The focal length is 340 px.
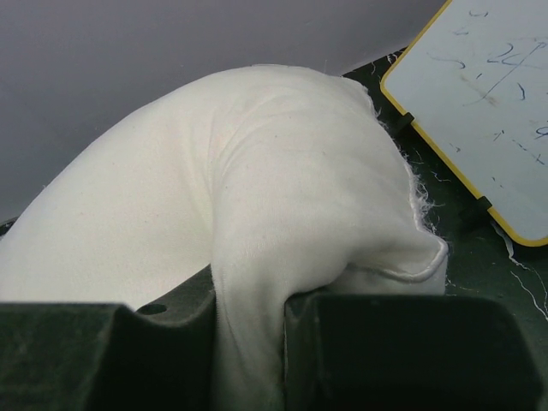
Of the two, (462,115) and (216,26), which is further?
(216,26)

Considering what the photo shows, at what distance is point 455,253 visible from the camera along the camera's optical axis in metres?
0.352

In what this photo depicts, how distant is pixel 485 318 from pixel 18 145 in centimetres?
73.9

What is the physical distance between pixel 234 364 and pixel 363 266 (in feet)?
0.144

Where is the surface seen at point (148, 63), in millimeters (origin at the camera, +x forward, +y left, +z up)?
(513, 194, 222)

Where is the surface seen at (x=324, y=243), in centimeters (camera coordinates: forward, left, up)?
(8.5, -1.3, -0.9)

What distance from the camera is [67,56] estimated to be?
1.601ft

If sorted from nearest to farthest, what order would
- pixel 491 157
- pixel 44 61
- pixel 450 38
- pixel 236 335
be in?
pixel 236 335
pixel 491 157
pixel 450 38
pixel 44 61

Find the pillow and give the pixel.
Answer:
(215, 197)

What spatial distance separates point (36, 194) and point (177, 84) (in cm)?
39.6

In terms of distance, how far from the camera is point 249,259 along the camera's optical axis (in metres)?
0.080

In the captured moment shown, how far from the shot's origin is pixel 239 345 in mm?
75

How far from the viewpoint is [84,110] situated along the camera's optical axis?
55.6 centimetres

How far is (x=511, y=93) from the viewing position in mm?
343

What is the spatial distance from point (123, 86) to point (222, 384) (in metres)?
0.566

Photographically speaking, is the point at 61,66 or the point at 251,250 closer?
the point at 251,250

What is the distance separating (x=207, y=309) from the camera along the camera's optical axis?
7.2 centimetres

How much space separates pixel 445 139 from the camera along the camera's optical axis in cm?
38.8
